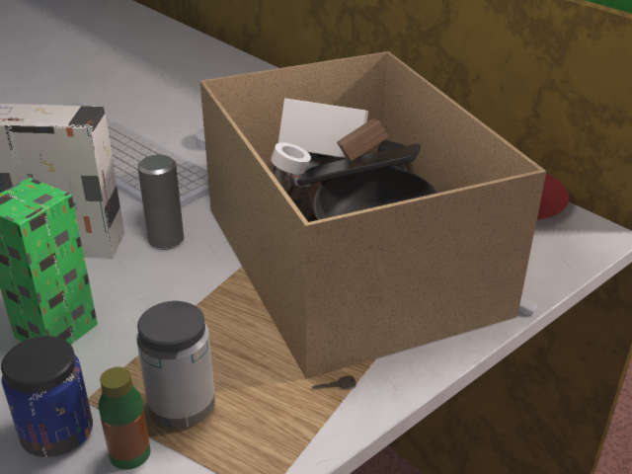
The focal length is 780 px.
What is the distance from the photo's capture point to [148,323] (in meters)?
0.820

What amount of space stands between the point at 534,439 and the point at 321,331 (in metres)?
0.887

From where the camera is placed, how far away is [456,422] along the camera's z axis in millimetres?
1782

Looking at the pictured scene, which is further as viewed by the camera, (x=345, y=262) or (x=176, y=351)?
(x=345, y=262)

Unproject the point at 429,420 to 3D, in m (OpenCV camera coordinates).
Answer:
(0.269, 0.435, 1.861)

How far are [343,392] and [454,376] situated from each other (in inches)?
5.42

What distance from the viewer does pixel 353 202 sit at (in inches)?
40.71

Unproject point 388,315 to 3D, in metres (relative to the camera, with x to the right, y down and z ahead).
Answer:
(0.086, 0.093, 0.930)

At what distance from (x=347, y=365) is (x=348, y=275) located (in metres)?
0.139

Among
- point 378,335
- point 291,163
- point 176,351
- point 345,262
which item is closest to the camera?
point 176,351

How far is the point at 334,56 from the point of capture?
1.622 metres

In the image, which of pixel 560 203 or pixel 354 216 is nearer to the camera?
pixel 354 216

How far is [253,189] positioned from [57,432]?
359 millimetres

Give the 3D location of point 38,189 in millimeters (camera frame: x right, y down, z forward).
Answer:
(-323, -56, 910)

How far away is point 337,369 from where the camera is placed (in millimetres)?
946

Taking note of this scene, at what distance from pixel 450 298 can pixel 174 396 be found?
0.352m

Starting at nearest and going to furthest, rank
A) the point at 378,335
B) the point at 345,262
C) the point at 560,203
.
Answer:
the point at 345,262 < the point at 378,335 < the point at 560,203

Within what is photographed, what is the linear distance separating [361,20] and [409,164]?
43.8 cm

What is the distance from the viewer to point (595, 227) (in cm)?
120.7

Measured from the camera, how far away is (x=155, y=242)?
3.748ft

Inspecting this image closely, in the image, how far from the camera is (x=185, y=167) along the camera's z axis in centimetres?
131.9

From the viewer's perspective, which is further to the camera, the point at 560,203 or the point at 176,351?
the point at 560,203

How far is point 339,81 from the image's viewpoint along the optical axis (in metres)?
1.196
